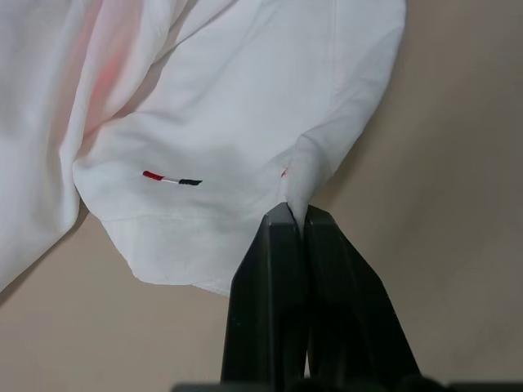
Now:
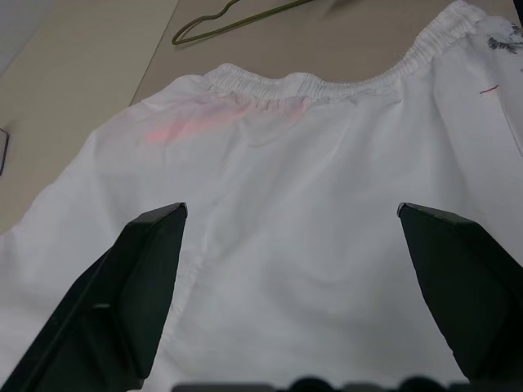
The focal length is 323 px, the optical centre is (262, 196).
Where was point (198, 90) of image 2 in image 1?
out of view
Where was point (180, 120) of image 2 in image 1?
out of view
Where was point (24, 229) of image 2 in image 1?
out of view
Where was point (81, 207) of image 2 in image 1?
out of view
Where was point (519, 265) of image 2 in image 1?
on the gripper
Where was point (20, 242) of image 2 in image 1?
out of view
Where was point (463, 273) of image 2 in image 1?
on the gripper
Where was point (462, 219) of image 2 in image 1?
on the gripper
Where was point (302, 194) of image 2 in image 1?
out of view
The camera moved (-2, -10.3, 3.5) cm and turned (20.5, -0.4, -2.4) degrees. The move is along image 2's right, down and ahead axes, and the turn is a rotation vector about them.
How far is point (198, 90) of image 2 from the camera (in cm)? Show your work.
Same point in image 1: out of view, so can't triangulate
Estimated depth ~ 32.4 cm
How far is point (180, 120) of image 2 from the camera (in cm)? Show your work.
Same point in image 1: out of view, so can't triangulate
Estimated depth ~ 31.5 cm
